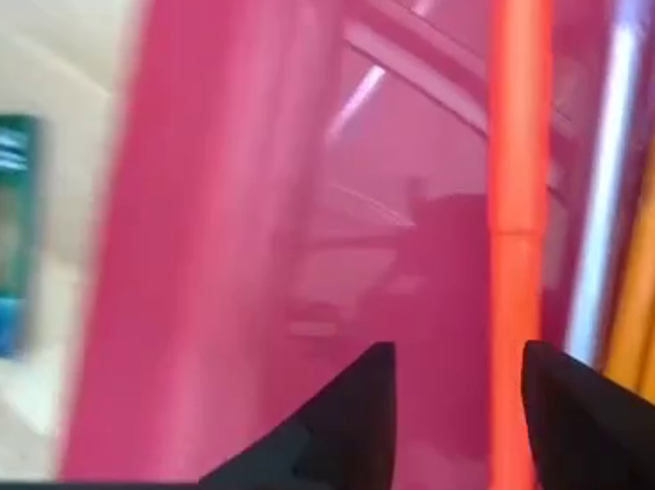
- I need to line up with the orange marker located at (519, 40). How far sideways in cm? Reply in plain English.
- I need to move sideways to line up with the orange marker located at (519, 40), and the move is 1.3 centimetres to the right.
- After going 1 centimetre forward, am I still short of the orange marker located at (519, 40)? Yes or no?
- Yes.
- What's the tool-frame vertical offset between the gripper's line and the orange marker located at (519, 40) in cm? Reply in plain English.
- The TCP, moving up or down in the tool frame to center on the orange marker located at (519, 40), needs to go 5.7 centimetres up.
